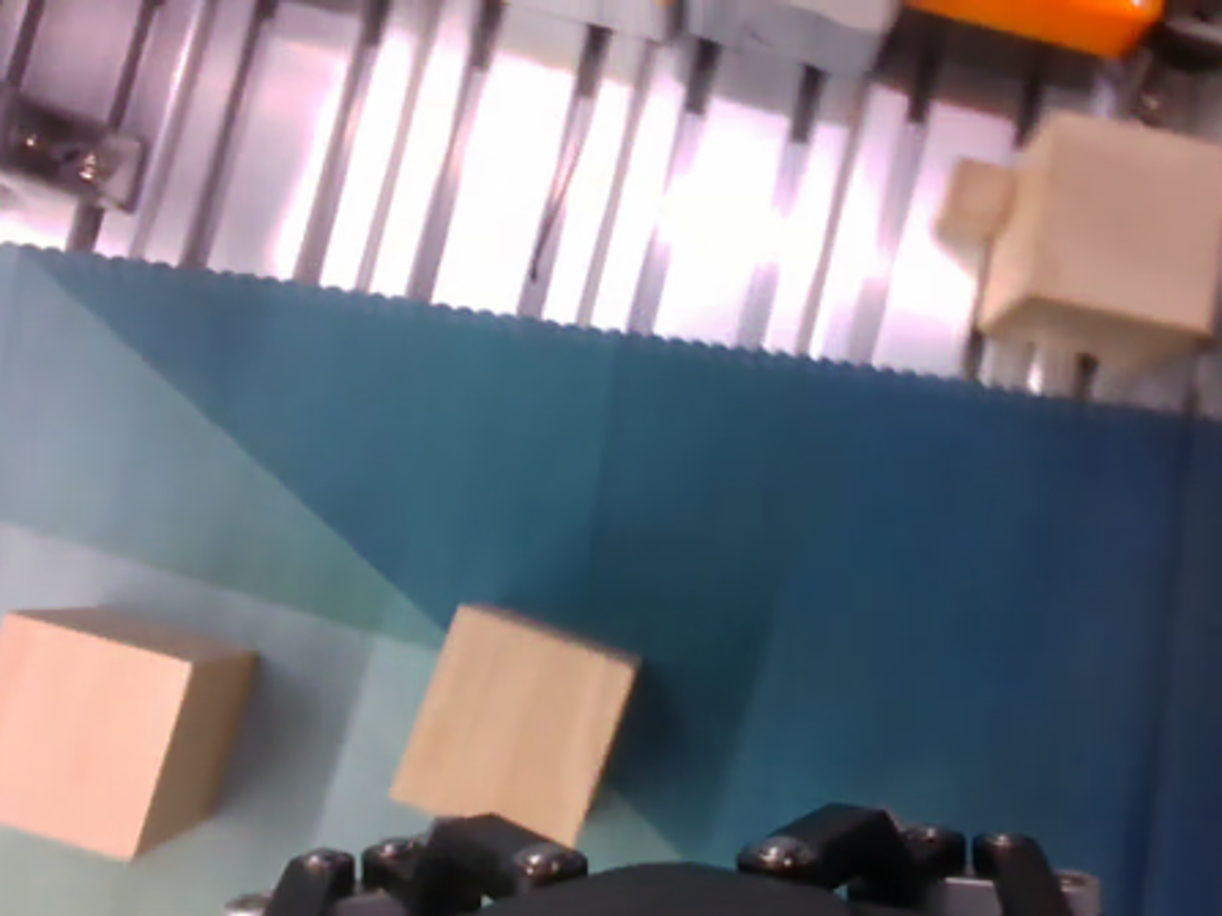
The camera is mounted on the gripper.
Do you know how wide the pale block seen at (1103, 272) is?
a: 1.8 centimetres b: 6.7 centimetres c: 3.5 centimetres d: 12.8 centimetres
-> b
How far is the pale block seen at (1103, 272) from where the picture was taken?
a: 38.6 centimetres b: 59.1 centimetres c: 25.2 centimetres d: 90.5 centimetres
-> a
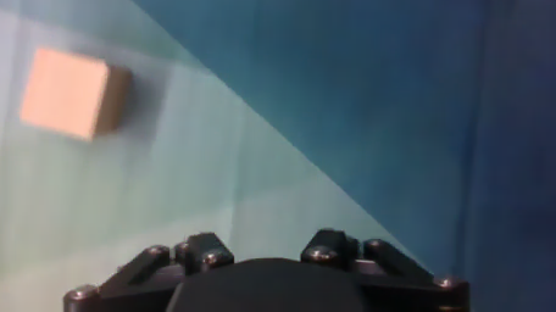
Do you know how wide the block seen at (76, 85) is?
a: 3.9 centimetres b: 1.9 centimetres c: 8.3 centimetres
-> c
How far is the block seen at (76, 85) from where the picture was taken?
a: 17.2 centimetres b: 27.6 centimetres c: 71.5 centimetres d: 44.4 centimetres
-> d
